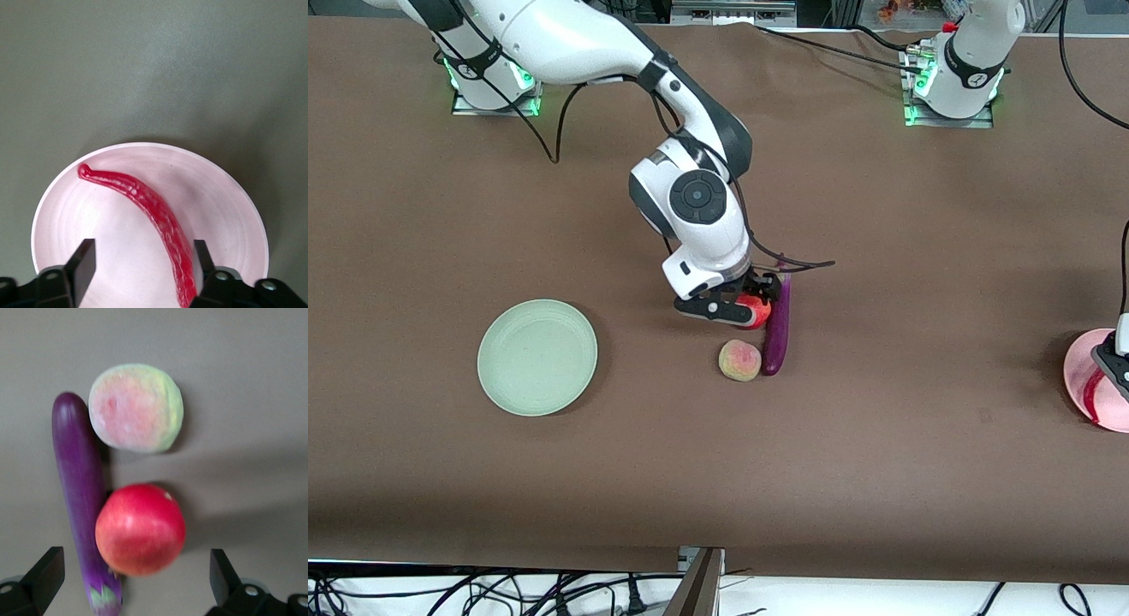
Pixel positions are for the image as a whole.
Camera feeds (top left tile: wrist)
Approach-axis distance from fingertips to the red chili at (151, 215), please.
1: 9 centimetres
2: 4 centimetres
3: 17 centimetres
2
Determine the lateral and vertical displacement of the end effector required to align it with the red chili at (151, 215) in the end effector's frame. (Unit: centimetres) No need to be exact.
0 centimetres right / 1 centimetre up
